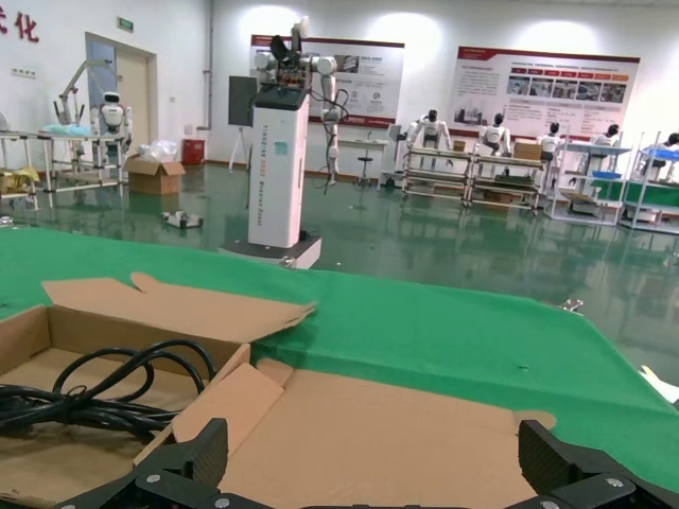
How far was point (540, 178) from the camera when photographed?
583.7 cm

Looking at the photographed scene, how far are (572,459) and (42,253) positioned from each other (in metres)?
0.901

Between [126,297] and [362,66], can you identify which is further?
[362,66]

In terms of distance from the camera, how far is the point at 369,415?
16.01 inches

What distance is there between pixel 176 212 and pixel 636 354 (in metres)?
4.143

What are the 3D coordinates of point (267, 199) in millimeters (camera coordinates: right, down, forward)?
(-469, -363, 2643)

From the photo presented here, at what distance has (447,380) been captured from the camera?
48.4 cm

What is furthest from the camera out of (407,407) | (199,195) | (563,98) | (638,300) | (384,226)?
(563,98)

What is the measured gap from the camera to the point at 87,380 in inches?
17.01

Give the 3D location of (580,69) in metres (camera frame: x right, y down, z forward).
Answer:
(3.469, -2.725, 5.967)

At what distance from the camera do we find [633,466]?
375 millimetres

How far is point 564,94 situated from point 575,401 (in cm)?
689.0

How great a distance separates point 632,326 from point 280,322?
116.56 inches

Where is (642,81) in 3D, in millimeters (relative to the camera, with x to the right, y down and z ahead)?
(4265, -2499, 5830)

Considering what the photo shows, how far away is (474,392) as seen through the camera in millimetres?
466

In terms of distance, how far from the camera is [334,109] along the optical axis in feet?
8.976

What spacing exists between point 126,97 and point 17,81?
4.855 ft

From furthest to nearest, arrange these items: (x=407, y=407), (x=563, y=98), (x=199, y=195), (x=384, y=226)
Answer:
1. (x=563, y=98)
2. (x=199, y=195)
3. (x=384, y=226)
4. (x=407, y=407)

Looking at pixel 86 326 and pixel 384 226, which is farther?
pixel 384 226

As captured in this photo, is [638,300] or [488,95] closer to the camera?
[638,300]

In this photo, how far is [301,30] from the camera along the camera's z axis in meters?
2.605

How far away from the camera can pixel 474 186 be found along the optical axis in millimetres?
6003

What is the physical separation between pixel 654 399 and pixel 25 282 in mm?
885
